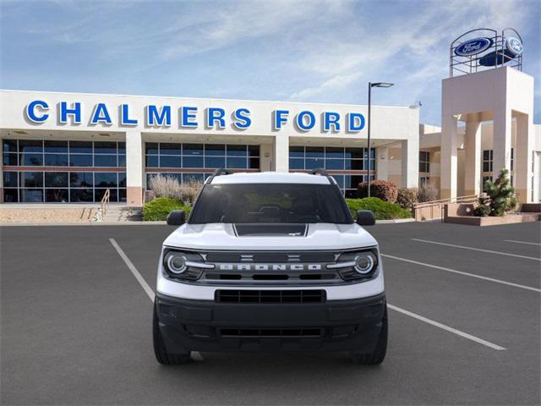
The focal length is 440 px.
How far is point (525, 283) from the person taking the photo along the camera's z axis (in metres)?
8.05

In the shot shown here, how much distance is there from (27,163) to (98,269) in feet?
95.1

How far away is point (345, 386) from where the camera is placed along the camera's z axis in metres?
3.72

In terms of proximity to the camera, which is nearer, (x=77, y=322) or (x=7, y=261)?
(x=77, y=322)

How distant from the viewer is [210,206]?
4906mm

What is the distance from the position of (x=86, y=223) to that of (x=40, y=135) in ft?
48.2

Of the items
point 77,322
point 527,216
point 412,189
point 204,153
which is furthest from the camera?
point 204,153

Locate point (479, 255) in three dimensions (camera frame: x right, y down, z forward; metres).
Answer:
(5.51, 1.39, 11.55)

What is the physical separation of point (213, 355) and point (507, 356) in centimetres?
297

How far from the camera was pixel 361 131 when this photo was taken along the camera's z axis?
109ft

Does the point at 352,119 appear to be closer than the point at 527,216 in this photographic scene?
No

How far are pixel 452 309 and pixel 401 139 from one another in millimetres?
30147

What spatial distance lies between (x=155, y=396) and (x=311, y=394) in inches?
50.1

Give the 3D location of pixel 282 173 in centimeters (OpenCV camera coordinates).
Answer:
(16, -37, 558)

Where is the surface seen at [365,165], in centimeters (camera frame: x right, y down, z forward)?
(840, -332, 3875)

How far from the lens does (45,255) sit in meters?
11.4

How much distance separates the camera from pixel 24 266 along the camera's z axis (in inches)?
378

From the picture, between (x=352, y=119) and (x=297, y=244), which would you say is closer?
(x=297, y=244)

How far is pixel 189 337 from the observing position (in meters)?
3.47

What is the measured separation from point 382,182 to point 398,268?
64.7 ft

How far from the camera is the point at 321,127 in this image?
3284cm

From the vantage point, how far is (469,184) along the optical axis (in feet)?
112

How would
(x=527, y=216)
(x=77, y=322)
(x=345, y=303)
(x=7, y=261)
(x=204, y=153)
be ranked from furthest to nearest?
(x=204, y=153), (x=527, y=216), (x=7, y=261), (x=77, y=322), (x=345, y=303)
